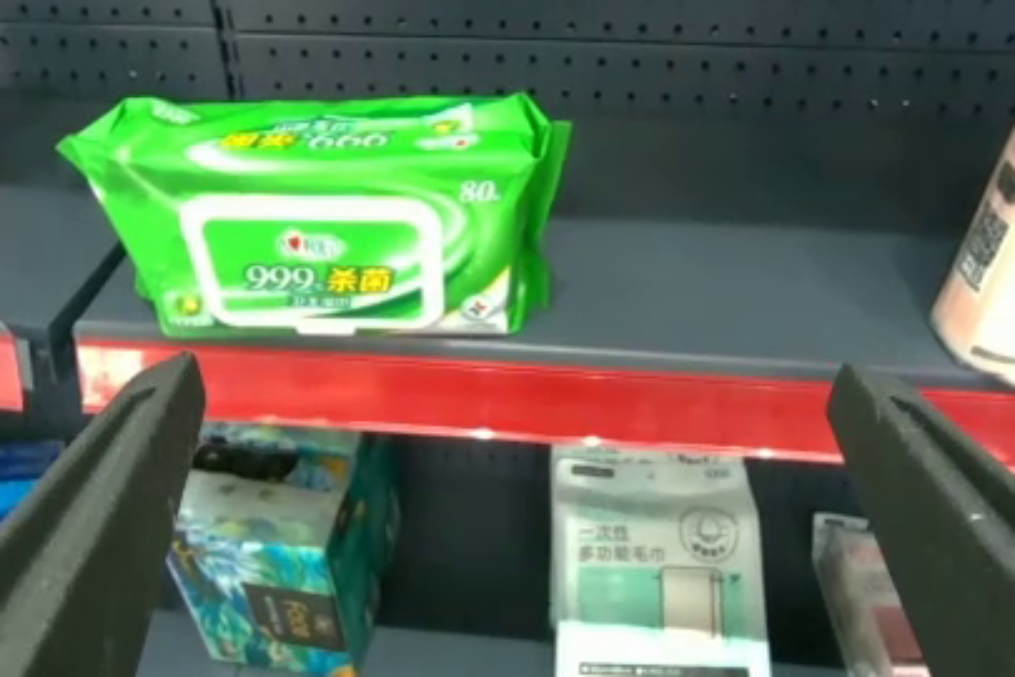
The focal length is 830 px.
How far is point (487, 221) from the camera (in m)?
0.357
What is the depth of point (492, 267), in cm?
37.6
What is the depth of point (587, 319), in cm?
41.9
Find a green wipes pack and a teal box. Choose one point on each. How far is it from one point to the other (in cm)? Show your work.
Green wipes pack: pixel (319, 219), depth ~ 34.8 cm
Teal box: pixel (279, 560), depth ~ 57.6 cm
Offset in the image plane ~ 19.2 cm
Depth offset = 57.6 - 34.8 = 22.8 cm
Straight-line distance = sqrt(offset in the image plane**2 + depth offset**2) = sqrt(19.2**2 + 22.8**2) = 29.8 cm
